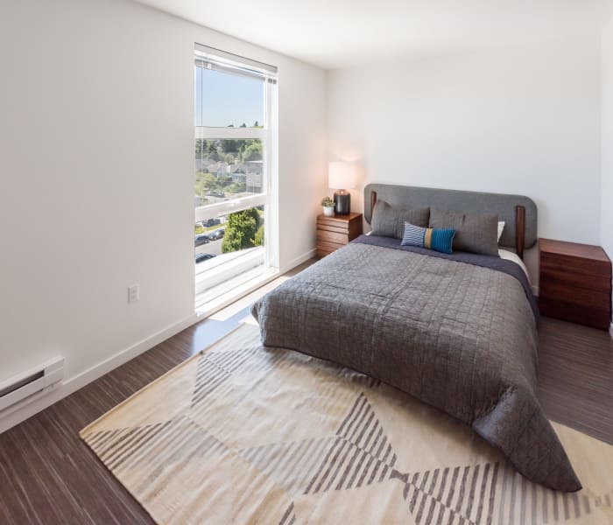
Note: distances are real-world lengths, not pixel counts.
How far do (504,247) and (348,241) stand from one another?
1.66 meters

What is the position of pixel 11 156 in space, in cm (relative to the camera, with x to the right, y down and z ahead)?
(-147, -53, 186)

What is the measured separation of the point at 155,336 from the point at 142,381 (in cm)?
47

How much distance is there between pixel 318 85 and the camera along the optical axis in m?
4.45

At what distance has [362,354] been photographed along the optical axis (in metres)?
2.26

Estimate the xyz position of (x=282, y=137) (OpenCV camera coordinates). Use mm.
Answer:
(-255, -1323, 3953)

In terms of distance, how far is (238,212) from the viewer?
374 centimetres

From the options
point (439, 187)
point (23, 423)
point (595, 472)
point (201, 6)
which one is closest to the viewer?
point (595, 472)

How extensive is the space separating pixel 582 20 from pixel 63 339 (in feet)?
13.8

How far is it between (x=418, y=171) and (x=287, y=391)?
9.73 feet

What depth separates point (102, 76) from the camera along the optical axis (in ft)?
7.30

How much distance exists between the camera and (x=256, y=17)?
269cm

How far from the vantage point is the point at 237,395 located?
87.8 inches

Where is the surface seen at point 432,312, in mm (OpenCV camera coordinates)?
(748, 300, 2221)

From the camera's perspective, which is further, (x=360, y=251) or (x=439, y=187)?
(x=439, y=187)

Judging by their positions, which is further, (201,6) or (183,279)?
(183,279)

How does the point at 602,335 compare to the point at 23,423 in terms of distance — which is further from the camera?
the point at 602,335

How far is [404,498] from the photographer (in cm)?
159

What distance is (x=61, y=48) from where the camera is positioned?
2014 mm

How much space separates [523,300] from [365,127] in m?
2.74

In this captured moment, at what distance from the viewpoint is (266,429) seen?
1.97 metres

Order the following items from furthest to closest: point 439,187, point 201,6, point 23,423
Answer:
1. point 439,187
2. point 201,6
3. point 23,423

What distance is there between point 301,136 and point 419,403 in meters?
3.17
